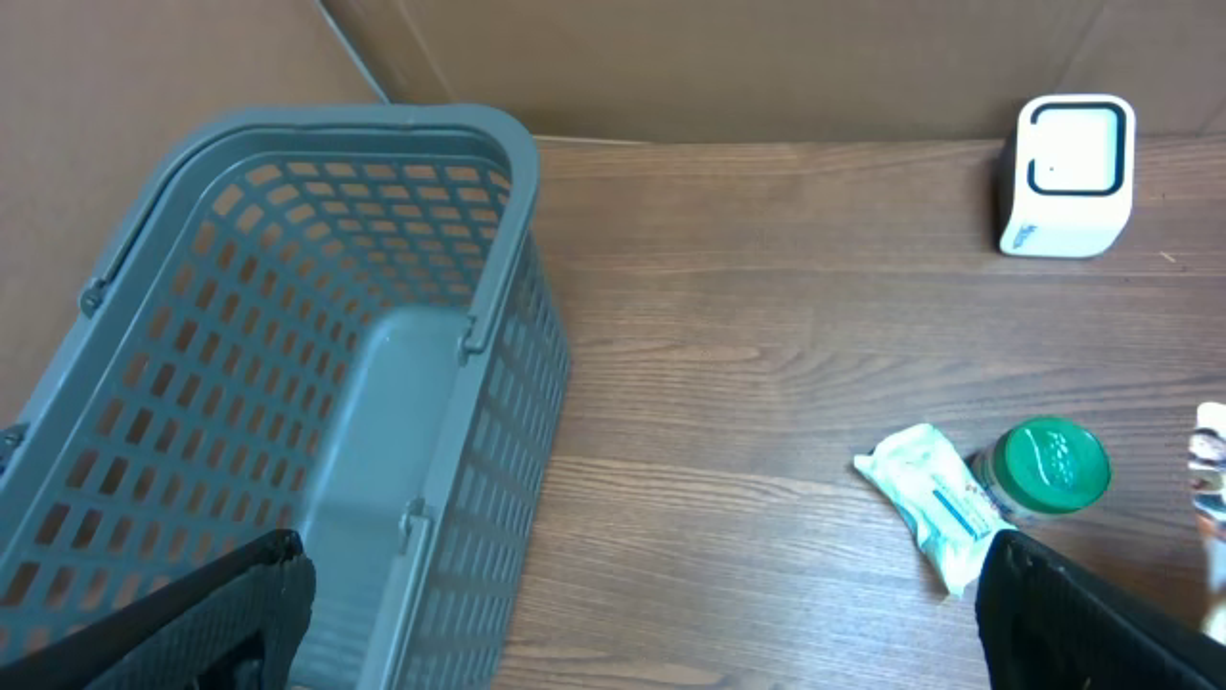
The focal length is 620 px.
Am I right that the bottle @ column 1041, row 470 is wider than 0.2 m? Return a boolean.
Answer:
false
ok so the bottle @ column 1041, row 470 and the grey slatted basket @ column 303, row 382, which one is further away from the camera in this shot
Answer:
My answer is the grey slatted basket.
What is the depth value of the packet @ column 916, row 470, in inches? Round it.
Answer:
Roughly 20 in from the viewpoint.
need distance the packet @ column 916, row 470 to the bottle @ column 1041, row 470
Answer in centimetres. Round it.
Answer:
~10 cm
